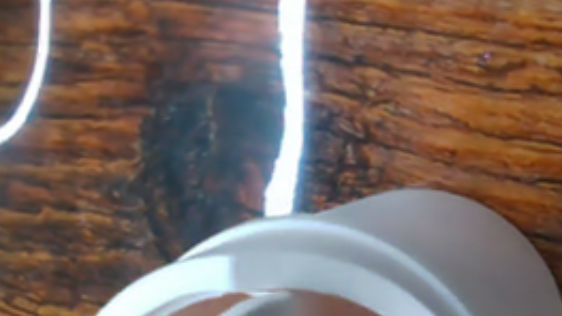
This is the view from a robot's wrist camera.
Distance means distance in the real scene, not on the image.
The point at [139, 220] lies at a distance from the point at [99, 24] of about 9.3 cm.
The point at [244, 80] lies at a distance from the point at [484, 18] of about 11.3 cm.
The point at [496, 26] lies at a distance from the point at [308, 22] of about 8.4 cm.
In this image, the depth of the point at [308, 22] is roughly 42.7 cm.
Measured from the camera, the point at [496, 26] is 39.3 cm away.
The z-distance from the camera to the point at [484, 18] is 39.5 cm.
